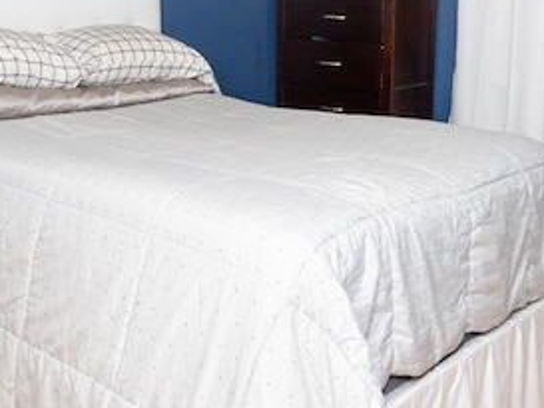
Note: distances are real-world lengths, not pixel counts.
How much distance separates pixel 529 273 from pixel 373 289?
743 millimetres

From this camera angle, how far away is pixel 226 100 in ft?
9.79

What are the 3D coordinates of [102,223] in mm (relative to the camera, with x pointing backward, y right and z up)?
(-1782, -374, -42)

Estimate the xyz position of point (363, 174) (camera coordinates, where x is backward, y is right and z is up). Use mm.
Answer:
(-1864, 208, 71)

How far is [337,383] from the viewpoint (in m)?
1.50

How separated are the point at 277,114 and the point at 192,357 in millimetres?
1264

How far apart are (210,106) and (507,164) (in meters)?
1.12

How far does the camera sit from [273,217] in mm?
1592

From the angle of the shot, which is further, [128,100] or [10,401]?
[128,100]

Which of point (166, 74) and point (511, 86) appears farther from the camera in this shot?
point (511, 86)

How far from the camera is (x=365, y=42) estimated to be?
12.6 feet

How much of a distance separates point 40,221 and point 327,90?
2.37m

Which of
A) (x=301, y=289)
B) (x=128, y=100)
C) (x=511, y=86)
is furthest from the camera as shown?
(x=511, y=86)

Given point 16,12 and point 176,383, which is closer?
point 176,383

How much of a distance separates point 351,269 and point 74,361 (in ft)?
2.22

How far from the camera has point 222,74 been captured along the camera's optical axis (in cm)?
408

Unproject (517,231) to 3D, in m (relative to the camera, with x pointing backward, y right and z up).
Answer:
(-2.11, 0.62, -0.07)

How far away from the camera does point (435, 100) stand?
166 inches

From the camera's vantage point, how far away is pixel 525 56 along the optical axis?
3.74 metres

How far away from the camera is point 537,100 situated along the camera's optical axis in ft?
12.2

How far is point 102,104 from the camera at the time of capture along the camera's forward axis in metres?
2.72

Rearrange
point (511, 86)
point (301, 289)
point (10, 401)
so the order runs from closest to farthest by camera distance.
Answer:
point (301, 289), point (10, 401), point (511, 86)

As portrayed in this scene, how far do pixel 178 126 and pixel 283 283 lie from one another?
3.54ft
